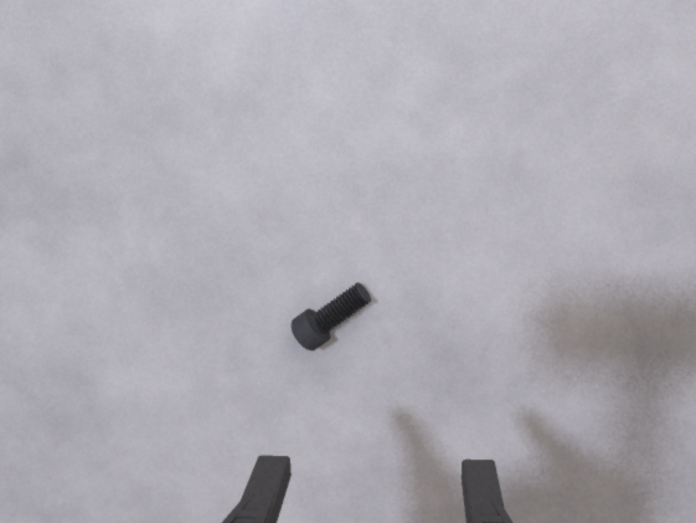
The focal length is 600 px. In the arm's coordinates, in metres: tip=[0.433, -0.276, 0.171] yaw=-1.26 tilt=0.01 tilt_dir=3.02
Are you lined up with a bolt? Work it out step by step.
Bolt: at (328, 317)
Going straight down, the gripper lands at: (392, 304)
Gap right in the image: about -0.031 m
Gap up in the image: about -0.002 m
Image right, in the arm's axes = (cos(yaw), sin(yaw)) = (cos(-1.26), sin(-1.26)) = (0.306, -0.952)
Image up, in the arm's axes = (-sin(yaw), cos(yaw)) = (0.952, 0.306)
Move = gap right * image right + gap up * image up = -0.031 * (0.306, -0.952) + (-0.002) * (0.952, 0.306) = (-0.011, 0.029) m
New position = tip + move = (0.433, -0.276) + (-0.011, 0.029) = (0.422, -0.247) m
Distance to move = sqrt((-0.011)^2 + 0.029^2) = 0.031 m
Lined up (within 0.02 m)? 0.031 >= 0.02, so no
